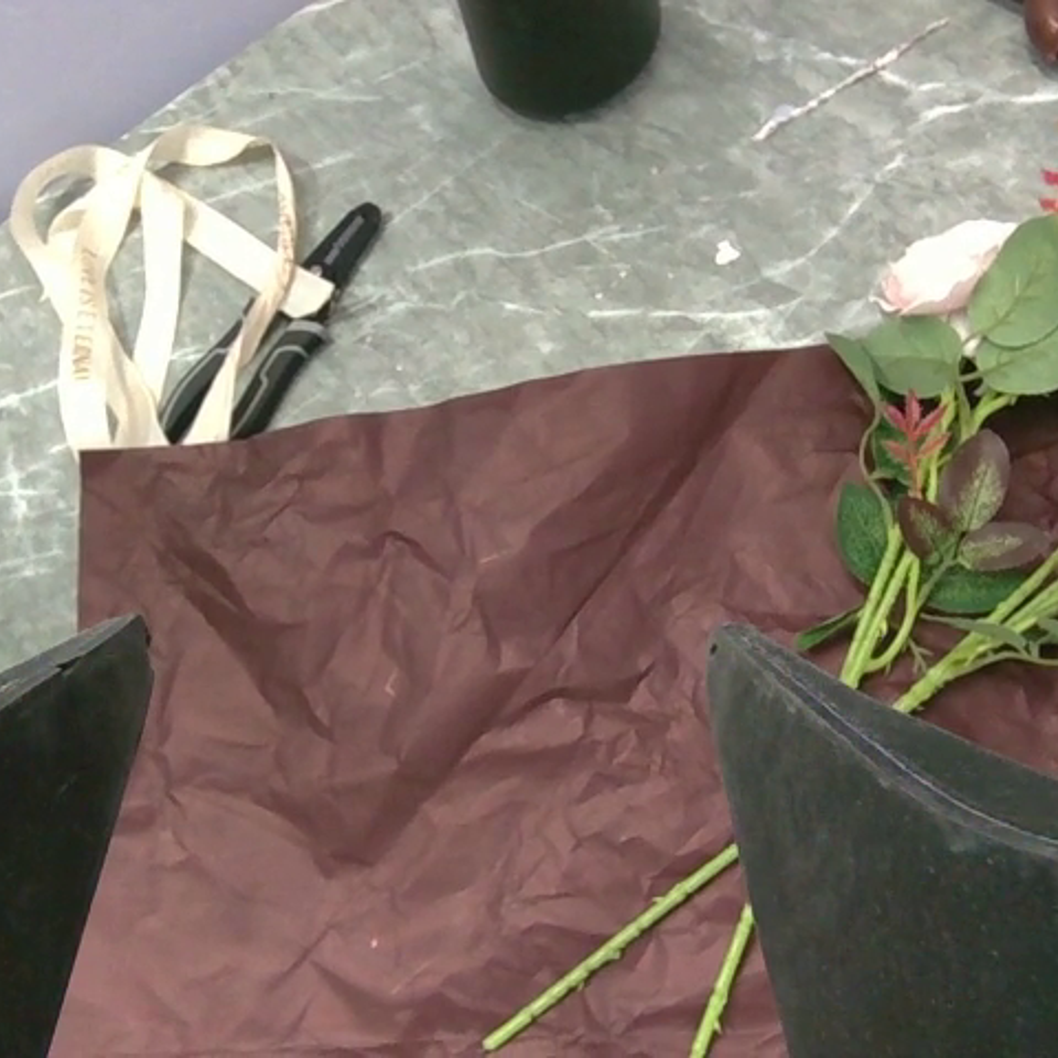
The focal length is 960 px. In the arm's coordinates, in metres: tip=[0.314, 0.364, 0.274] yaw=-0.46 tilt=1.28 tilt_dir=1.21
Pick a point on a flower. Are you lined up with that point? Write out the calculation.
Flower: at (931, 281)
Spot straight below the gripper: (653, 813)
Error right in the image ≈ 0.126 m
Error up in the image ≈ 0.184 m
Image right, in the arm's axes = (cos(yaw), sin(yaw)) = (cos(-0.46), sin(-0.46)) = (0.896, -0.444)
Image up, in the arm's axes = (-sin(yaw), cos(yaw)) = (0.444, 0.896)
Move = error right * image right + error up * image up = 0.126 * (0.896, -0.444) + 0.184 * (0.444, 0.896) = (0.195, 0.109) m
Target = tip + move = (0.314, 0.364) + (0.195, 0.109) = (0.509, 0.473) m
Distance to move = sqrt(0.195^2 + 0.109^2) = 0.223 m
Lined up (within 0.02 m)? 0.223 >= 0.02, so no
